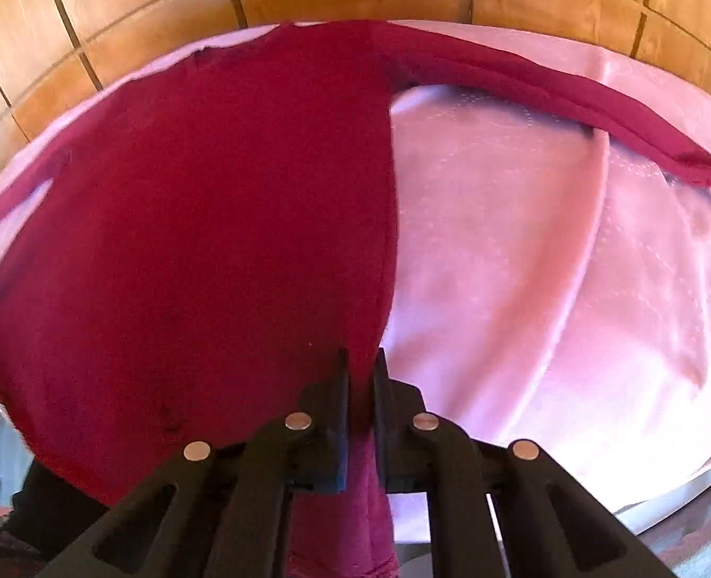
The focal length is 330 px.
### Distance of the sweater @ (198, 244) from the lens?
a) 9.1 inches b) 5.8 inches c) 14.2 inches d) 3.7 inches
b

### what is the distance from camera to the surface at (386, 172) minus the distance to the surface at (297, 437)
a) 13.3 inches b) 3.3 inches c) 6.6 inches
b

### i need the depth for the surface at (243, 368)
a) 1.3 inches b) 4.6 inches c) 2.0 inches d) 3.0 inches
b

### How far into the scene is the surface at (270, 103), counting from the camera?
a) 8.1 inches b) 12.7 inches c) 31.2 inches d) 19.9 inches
a

